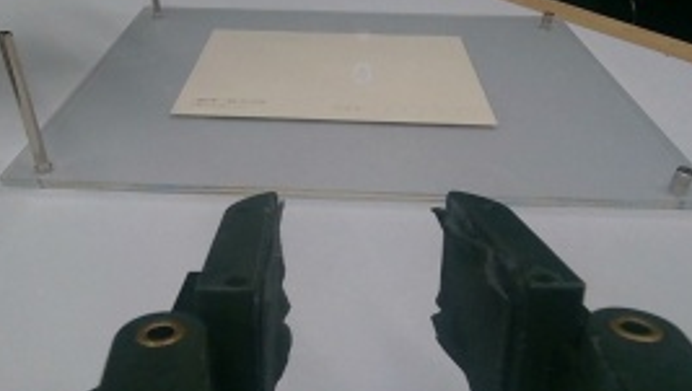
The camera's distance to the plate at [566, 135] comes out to 12in.
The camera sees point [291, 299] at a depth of 8in.
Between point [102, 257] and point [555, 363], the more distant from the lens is point [102, 257].
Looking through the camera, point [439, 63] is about 15in away.
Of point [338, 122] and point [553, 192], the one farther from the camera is point [338, 122].
